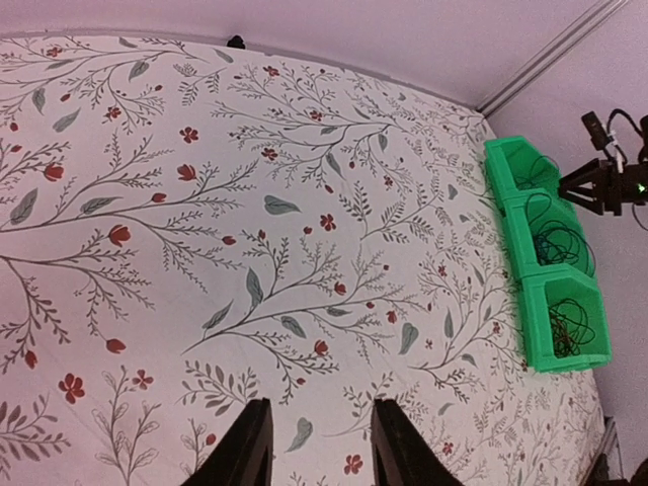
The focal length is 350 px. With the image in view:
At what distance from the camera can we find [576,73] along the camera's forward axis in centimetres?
50.4

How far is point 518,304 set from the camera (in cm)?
40.2

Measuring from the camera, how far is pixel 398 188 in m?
0.374

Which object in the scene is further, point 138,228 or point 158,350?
point 138,228

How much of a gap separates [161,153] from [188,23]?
0.669 feet

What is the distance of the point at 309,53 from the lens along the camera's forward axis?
1.425ft

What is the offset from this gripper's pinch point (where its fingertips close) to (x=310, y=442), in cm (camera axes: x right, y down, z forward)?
(-0.8, 9.0, 11.7)

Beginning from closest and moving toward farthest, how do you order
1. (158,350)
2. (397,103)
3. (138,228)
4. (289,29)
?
1. (158,350)
2. (138,228)
3. (289,29)
4. (397,103)

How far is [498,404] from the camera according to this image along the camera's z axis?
1.037ft

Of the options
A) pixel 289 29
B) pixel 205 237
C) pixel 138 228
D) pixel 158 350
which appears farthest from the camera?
pixel 289 29

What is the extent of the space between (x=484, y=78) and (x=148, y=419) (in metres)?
0.740

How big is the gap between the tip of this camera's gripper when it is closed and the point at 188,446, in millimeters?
136

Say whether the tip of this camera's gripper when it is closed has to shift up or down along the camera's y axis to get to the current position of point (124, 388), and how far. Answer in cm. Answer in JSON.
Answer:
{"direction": "down", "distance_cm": 3.7}

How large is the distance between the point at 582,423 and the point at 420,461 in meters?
0.587

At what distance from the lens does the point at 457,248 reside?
0.384 metres

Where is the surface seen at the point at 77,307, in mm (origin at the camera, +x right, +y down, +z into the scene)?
(-151, 42, 174)

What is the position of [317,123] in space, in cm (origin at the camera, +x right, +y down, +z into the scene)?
(-0.4, -12.3, 35.4)

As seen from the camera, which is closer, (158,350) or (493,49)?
(158,350)

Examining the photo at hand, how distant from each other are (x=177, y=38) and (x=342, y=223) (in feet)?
0.934

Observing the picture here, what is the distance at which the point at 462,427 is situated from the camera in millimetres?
278

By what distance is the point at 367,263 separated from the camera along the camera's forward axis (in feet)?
0.999

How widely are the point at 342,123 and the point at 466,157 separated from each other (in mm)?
238

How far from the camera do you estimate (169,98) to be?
0.273 metres

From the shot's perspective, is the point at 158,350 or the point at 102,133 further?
the point at 102,133

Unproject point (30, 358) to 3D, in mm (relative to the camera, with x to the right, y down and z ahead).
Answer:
(-172, 71, 146)

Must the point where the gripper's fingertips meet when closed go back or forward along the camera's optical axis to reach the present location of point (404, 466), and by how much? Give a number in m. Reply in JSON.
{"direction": "back", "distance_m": 0.032}

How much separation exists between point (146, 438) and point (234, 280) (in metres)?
0.123
